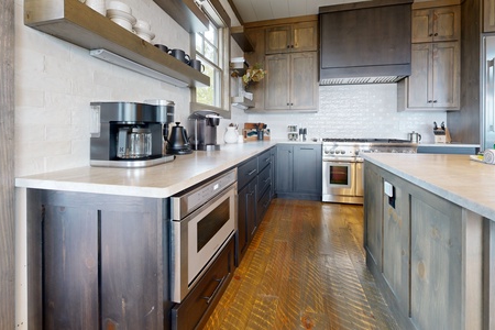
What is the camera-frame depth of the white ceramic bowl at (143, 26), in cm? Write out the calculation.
Opposite edges: (133, 25), (150, 26)
True size parallel to the image plane ~ 9.2 cm
Size in pixels = sqrt((150 - 133)**2 + (26 - 25)**2) = 17 px
Focal length ~ 260 px
Distance = focal length * true size / size in pixels = 260 * 9.2 / 17 = 140.7 cm
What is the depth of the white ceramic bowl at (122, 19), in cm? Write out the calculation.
Opposite edges: (106, 10), (134, 24)
True size parallel to the image plane ~ 15.3 cm
Size in pixels = sqrt((134 - 106)**2 + (24 - 10)**2) = 31 px
Distance = focal length * true size / size in pixels = 260 * 15.3 / 31 = 128.3 cm
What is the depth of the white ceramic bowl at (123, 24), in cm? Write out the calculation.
Opposite edges: (111, 18), (132, 30)
True size parallel to the image plane ~ 12.4 cm
Size in pixels = sqrt((132 - 111)**2 + (30 - 18)**2) = 24 px
Distance = focal length * true size / size in pixels = 260 * 12.4 / 24 = 134.3 cm
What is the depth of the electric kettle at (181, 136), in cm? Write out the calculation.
Opposite edges: (178, 122), (178, 154)
True size parallel to the image plane ~ 24.8 cm
Size in pixels = 154 - 122 = 32 px
Distance = focal length * true size / size in pixels = 260 * 24.8 / 32 = 201.5 cm
